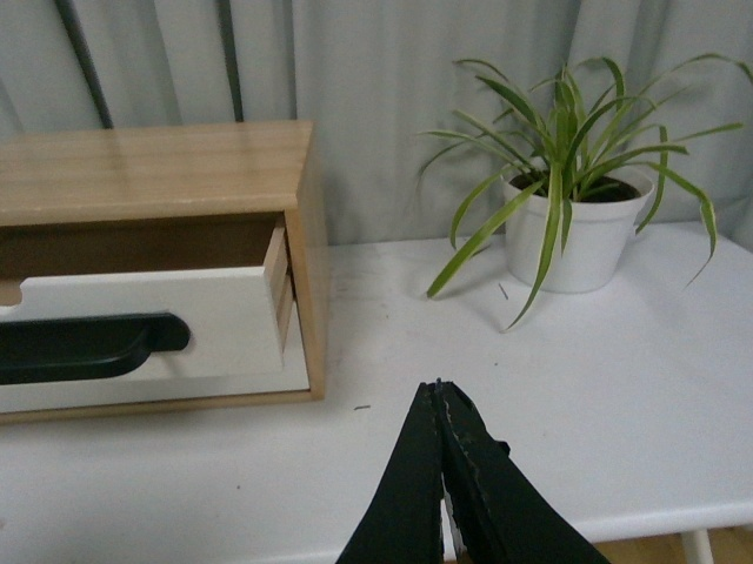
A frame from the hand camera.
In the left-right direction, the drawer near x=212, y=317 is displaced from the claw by 0.110 meters to the left.
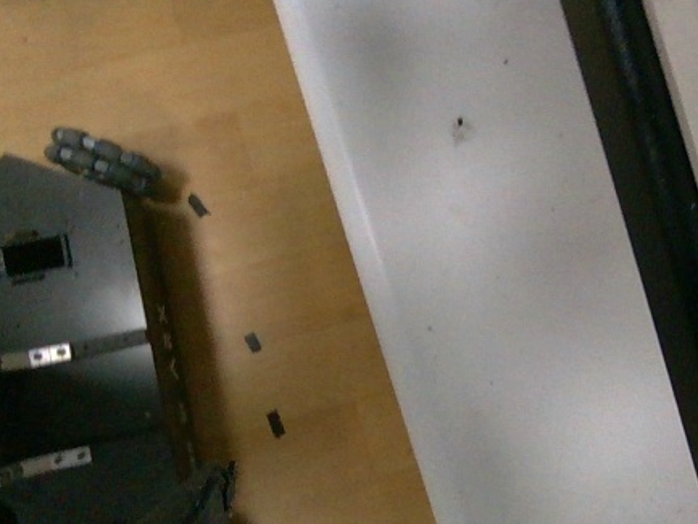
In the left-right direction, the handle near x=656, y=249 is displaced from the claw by 0.026 meters to the right.
